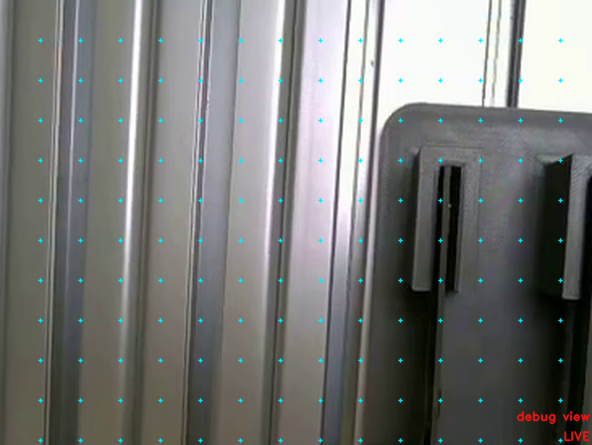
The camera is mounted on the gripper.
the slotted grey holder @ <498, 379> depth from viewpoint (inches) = 6.5
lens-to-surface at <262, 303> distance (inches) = 7.2
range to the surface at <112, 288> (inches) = 7.4
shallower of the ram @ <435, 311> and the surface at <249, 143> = ram @ <435, 311>
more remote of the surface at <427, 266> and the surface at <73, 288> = surface at <73, 288>
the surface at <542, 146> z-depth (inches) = 6.6
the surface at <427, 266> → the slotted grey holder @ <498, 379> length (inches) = 1.7
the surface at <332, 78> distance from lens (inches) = 7.3
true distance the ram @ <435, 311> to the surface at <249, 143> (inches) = 2.8
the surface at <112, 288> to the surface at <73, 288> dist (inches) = 0.5
